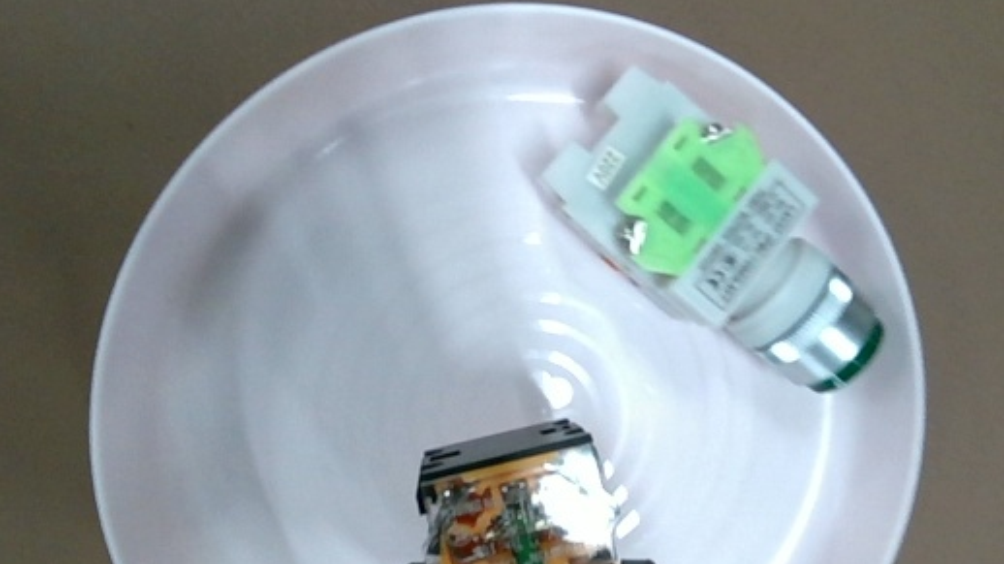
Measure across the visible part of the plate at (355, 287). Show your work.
True size ≈ 18.0 cm
Edge pixels: (97, 357), (918, 335)
Size in pixels = √((918 - 97)² + (357 - 335)²) = 821 px
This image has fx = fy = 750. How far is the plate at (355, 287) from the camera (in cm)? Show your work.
Depth = focal length · true size / size in pixels = 750 · 18.0 / 821 = 16.4 cm
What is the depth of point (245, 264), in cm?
16.4
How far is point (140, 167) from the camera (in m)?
0.163
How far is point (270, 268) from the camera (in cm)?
16.5
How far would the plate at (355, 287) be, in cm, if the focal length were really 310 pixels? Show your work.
Depth = focal length · true size / size in pixels = 310 · 18.0 / 821 = 6.8 cm
